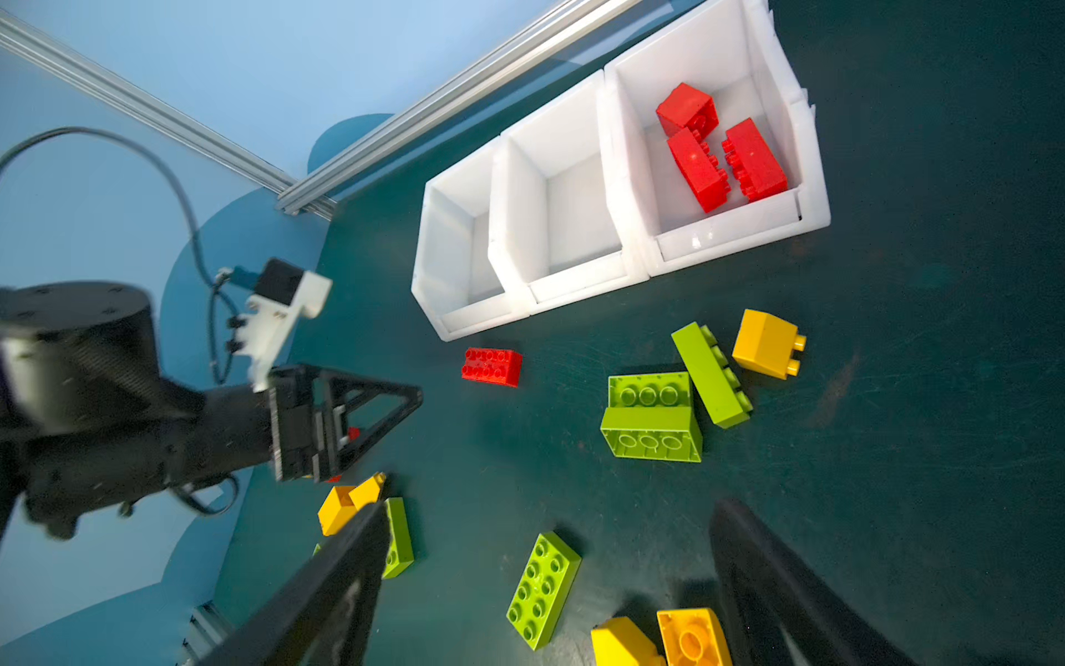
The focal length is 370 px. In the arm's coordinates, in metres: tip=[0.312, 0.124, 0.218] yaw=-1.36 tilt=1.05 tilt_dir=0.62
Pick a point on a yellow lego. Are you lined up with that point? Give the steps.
Yellow lego: pixel (767, 338)
Going straight down, the gripper lands at: (719, 524)
Gap right in the image ≈ 0.054 m
Gap up in the image ≈ 0.101 m
Image right, in the arm's axes = (cos(yaw), sin(yaw)) = (cos(-1.36), sin(-1.36)) = (0.209, -0.978)
Image up, in the arm's axes = (-sin(yaw), cos(yaw)) = (0.978, 0.209)
Move = gap right × image right + gap up × image up = 0.054 × (0.209, -0.978) + 0.101 × (0.978, 0.209) = (0.110, -0.032) m
Goal = tip + move = (0.312, 0.124) + (0.110, -0.032) = (0.422, 0.092) m
Distance to move = √(0.110² + (-0.032)²) = 0.115 m
Lined up (within 0.02 m)? 0.115 ≥ 0.02, so no
